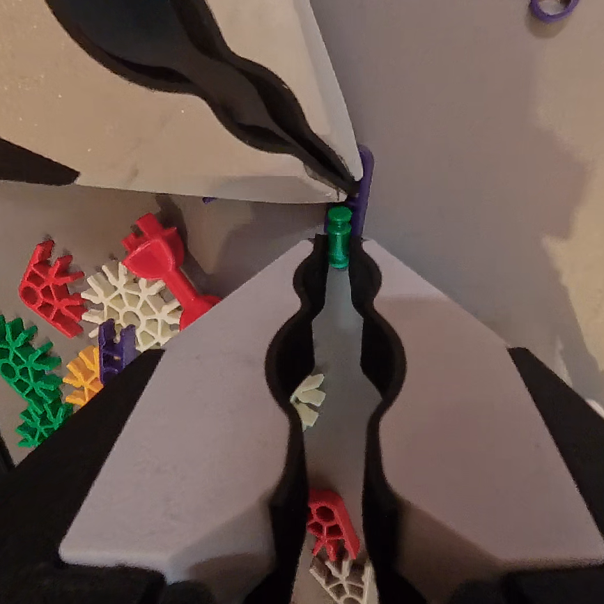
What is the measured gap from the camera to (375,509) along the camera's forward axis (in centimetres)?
7.5

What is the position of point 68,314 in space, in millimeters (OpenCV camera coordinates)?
(-76, 4, 190)

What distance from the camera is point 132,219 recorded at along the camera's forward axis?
175mm

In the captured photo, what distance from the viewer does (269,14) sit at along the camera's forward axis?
102 millimetres

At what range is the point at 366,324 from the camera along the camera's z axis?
0.104m

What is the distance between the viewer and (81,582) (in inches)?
2.48

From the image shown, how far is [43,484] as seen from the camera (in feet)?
0.242

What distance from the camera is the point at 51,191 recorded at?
18.1 cm

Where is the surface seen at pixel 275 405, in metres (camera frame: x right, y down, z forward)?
(-0.004, 0.015, 0.083)

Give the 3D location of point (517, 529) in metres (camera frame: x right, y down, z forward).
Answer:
(0.026, 0.027, 0.066)

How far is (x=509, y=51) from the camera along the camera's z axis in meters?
0.125

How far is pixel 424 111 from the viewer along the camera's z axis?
0.136 m
